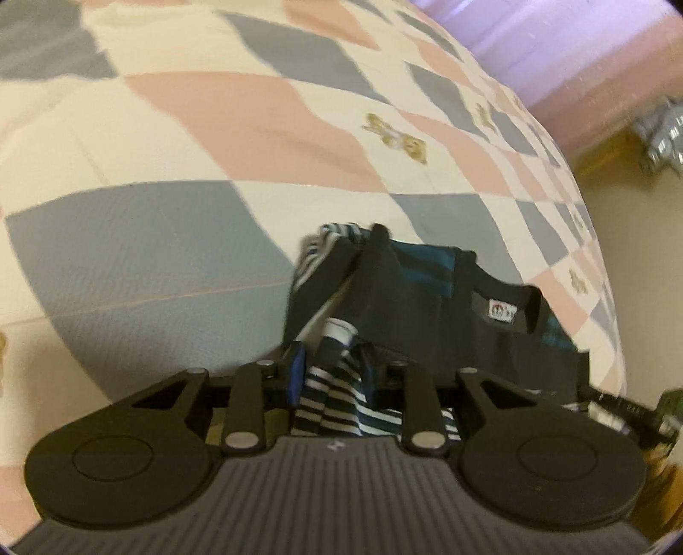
How far is the point at (331,311) from the patchwork quilt located at (171,171)? Reply in plain English.
~11.6 cm
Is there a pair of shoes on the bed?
No, there isn't.
whats closer to the camera the point at (331,311) or the sweater located at (427,308)
Reply in plain English.
The point at (331,311), by the look of it.
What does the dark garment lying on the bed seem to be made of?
It seems to be made of soft fabric.
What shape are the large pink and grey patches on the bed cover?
Diamond shaped
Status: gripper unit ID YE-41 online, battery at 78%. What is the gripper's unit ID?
The gripper's unit ID is YE-41.
